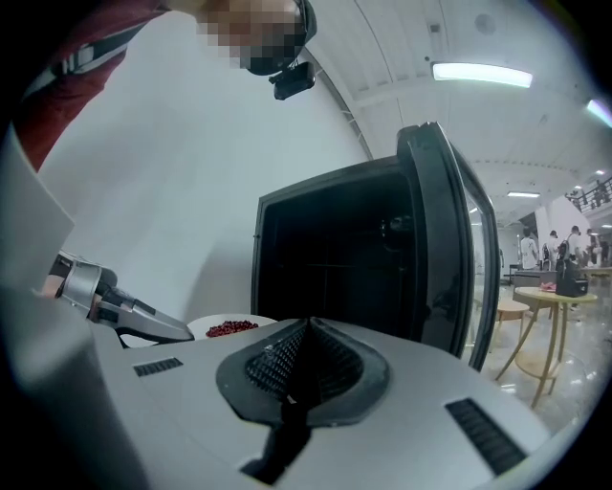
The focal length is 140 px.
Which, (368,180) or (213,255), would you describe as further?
(213,255)

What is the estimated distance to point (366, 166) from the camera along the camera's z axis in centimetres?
23.2

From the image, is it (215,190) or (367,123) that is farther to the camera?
(367,123)

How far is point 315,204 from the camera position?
0.345 meters

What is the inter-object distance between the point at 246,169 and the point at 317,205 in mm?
439

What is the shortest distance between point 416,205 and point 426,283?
0.352 ft

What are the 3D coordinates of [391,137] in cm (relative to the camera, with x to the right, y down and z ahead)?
(163.6, -205.6, 217.5)

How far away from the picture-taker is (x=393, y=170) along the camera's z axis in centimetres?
20.3

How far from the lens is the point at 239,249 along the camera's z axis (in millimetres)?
518

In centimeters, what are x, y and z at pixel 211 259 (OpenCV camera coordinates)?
(-31.8, 5.4, 43.2)

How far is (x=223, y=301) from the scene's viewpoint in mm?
436

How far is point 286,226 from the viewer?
1.443 feet

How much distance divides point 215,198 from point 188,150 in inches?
8.11

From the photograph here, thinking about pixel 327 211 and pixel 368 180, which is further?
pixel 327 211

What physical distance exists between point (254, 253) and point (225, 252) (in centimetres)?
17.5

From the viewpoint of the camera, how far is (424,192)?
0.149 meters

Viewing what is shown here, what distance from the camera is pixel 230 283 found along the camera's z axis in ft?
1.545

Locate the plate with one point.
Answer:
[204, 328]
